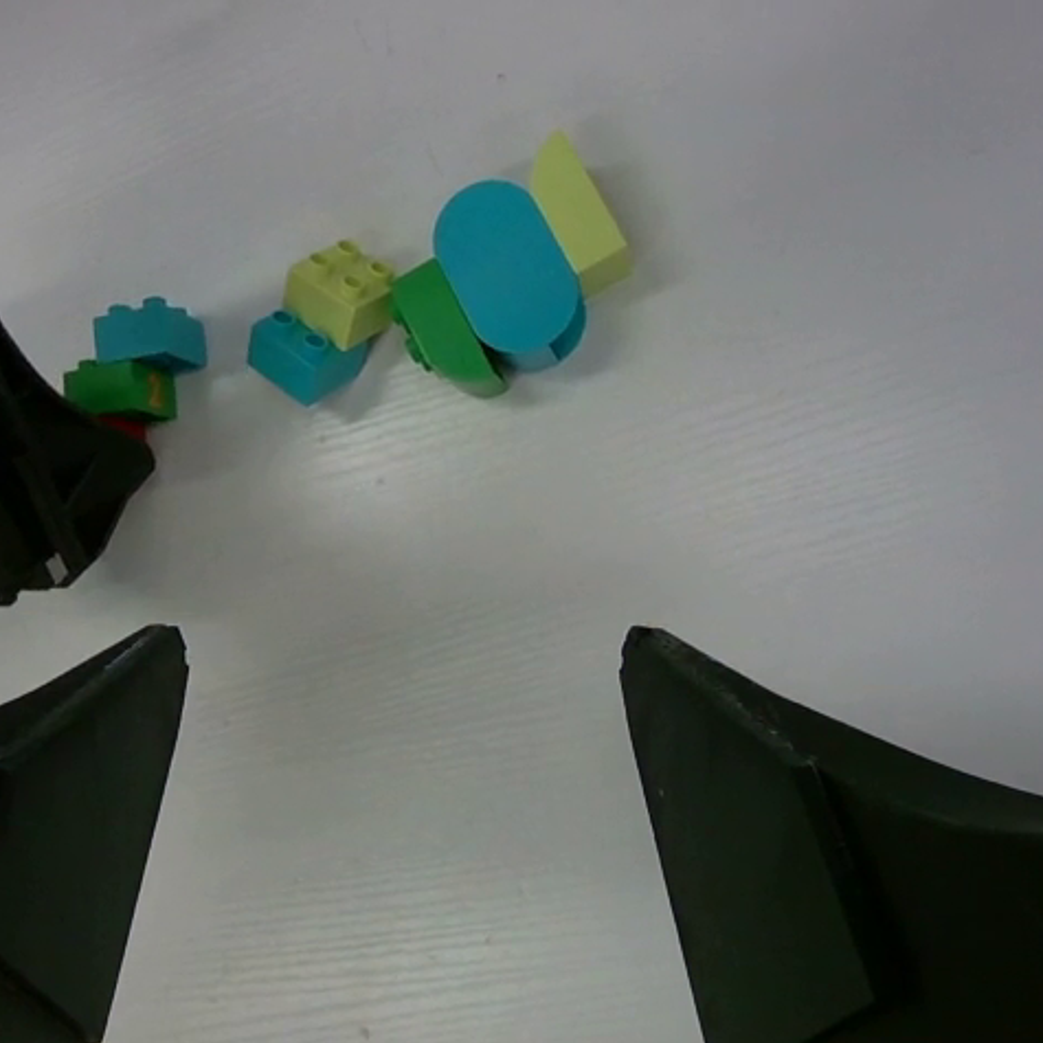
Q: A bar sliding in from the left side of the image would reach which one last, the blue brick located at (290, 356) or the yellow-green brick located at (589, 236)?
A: the yellow-green brick
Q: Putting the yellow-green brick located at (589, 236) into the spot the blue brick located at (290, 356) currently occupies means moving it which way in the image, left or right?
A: left
